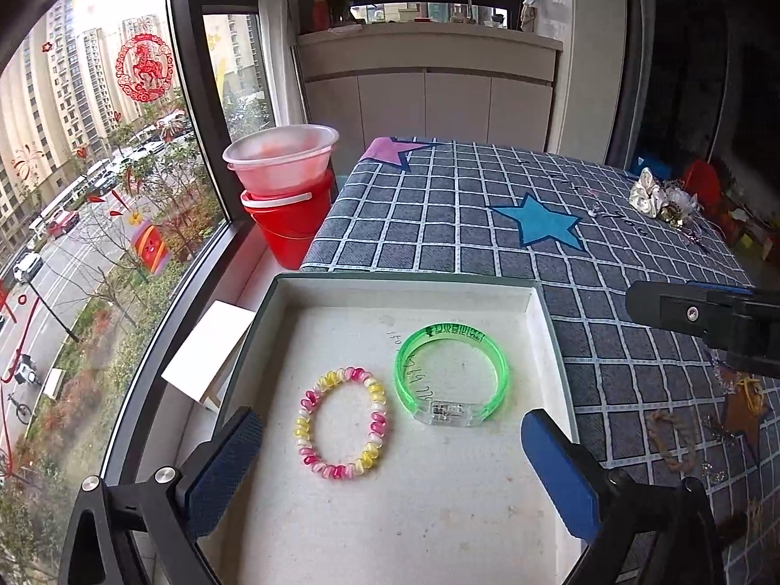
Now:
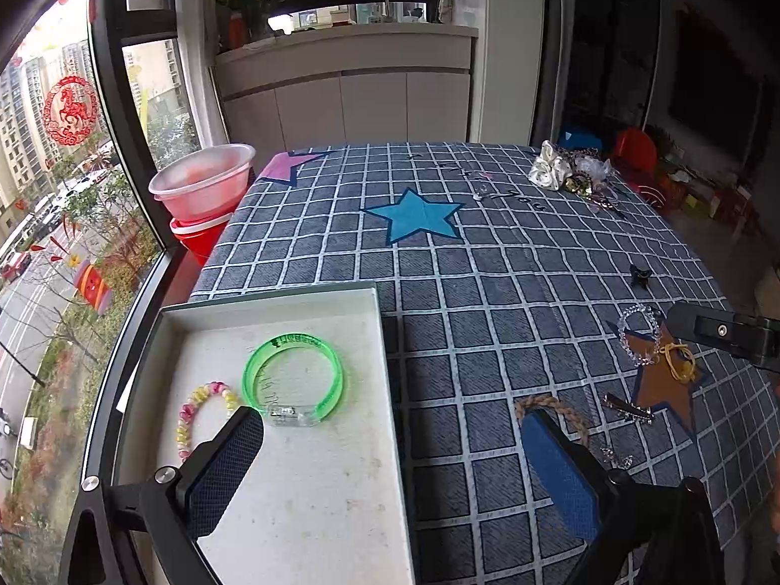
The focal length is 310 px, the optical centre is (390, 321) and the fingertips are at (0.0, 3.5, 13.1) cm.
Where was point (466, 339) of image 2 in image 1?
[605, 350]
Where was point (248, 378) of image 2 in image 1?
[400, 367]
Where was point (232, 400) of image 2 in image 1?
[379, 391]
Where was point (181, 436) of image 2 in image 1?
[301, 428]
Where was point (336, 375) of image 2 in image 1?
[504, 374]
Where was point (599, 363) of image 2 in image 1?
[700, 387]
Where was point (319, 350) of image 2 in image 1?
[476, 345]
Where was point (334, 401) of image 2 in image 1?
[498, 401]
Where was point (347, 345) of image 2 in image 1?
[503, 342]
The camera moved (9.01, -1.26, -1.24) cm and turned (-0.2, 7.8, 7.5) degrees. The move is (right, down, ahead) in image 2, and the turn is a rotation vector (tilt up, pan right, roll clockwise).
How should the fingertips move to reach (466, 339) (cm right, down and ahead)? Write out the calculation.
In image 1: (605, 350)
Lens distortion: too large to triangulate
Depth ≈ 25.1 cm
Right of the camera ≈ 6.3 cm
Down from the camera ≈ 1.5 cm
From the fingertips = (right, down, depth) − fingertips = (6.3, 1.5, 25.1) − (0.0, 3.5, 13.1) = (6.3, -2.0, 12.0) cm
Would the fingertips close on that exact spot? no
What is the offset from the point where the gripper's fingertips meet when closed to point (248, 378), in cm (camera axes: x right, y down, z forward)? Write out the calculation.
In image 1: (400, 367)
Lens distortion: too large to triangulate
Depth ≈ 21.5 cm
Right of the camera ≈ -10.8 cm
Down from the camera ≈ 4.4 cm
From the fingertips = (right, down, depth) − fingertips = (-10.8, 4.4, 21.5) − (0.0, 3.5, 13.1) = (-10.8, 0.9, 8.4) cm
Would the fingertips close on that exact spot? no
